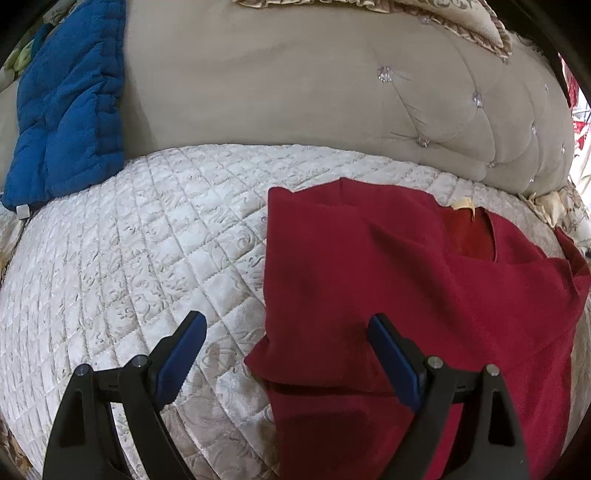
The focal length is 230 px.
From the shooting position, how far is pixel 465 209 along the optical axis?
19.4 cm

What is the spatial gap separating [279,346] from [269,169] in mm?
215

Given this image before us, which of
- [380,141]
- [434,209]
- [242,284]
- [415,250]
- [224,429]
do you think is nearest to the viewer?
[224,429]

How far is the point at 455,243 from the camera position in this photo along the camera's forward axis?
0.579 ft

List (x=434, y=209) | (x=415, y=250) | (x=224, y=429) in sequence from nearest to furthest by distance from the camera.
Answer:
(x=224, y=429), (x=415, y=250), (x=434, y=209)

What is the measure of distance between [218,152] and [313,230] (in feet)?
0.817

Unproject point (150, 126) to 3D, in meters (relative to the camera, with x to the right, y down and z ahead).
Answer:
(-0.267, -0.246, 0.335)

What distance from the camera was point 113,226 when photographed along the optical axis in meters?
0.217

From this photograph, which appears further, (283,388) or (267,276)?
(267,276)

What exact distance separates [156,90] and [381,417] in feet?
1.688

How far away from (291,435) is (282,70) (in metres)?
0.396

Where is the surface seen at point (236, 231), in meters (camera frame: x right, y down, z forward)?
(-0.046, -0.020, 0.208)

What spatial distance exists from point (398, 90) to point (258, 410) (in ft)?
1.268

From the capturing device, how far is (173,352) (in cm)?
7.4

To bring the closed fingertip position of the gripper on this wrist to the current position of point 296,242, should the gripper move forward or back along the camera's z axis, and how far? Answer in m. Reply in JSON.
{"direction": "forward", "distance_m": 0.027}

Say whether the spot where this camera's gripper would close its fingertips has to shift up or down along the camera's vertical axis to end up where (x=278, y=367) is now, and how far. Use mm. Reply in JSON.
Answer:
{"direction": "down", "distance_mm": 30}

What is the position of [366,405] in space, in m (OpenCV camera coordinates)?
(0.045, 0.087, 0.102)

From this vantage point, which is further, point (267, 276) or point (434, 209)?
point (434, 209)

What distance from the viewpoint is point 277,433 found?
0.104 metres

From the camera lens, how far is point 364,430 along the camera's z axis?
0.092m

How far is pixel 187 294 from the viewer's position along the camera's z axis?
0.168 metres

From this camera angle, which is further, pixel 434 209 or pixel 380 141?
pixel 380 141

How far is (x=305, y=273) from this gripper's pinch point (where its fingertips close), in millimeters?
28

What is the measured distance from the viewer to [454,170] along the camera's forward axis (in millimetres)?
295

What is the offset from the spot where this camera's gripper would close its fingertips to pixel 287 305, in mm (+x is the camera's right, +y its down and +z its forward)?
(0, -2, 6)

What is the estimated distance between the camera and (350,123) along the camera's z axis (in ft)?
0.930

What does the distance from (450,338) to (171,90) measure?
1.598ft
